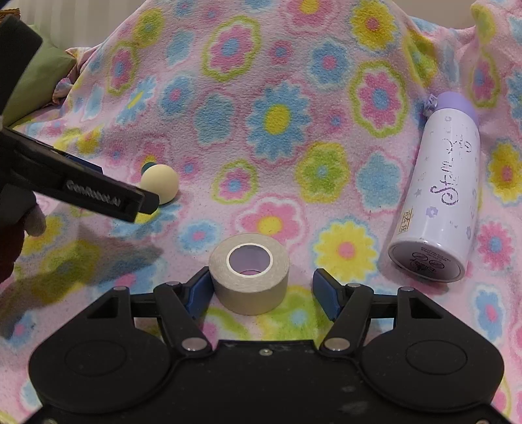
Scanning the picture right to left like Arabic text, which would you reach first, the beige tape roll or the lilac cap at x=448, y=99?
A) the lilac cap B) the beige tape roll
A
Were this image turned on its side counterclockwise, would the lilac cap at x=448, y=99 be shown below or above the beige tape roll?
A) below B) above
B
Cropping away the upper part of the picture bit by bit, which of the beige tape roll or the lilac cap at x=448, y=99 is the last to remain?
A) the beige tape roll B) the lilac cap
A
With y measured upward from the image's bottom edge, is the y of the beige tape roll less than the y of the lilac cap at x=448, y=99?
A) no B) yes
B
